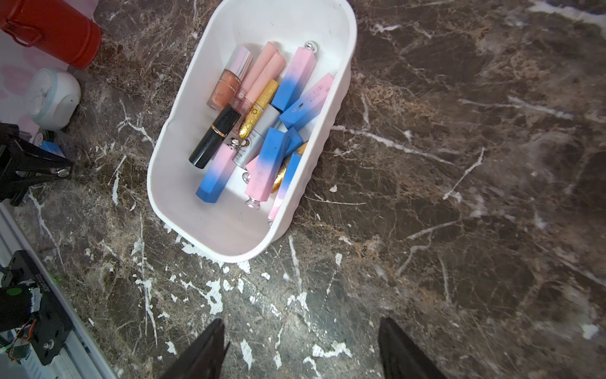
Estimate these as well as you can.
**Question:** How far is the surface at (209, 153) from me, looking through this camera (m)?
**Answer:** 0.254 metres.

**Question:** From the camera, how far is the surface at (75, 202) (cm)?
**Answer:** 36.7 centimetres.

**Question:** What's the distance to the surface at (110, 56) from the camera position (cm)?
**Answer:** 39.0 centimetres.

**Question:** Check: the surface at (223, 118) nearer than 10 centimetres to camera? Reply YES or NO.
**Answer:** NO.

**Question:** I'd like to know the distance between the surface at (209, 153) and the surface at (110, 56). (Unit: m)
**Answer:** 0.335 metres.

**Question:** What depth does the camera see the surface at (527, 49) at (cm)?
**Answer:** 19.2 centimetres.

